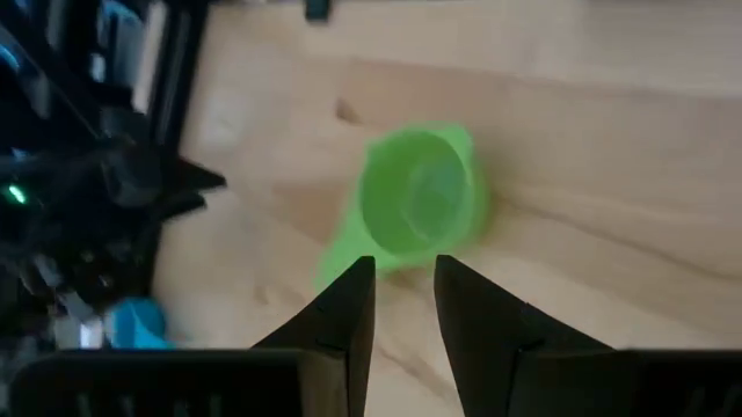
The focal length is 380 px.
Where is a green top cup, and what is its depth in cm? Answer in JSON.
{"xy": [415, 213], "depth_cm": 21.8}
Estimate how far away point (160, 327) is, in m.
0.44
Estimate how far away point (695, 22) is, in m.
0.15
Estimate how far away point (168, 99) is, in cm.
43.9
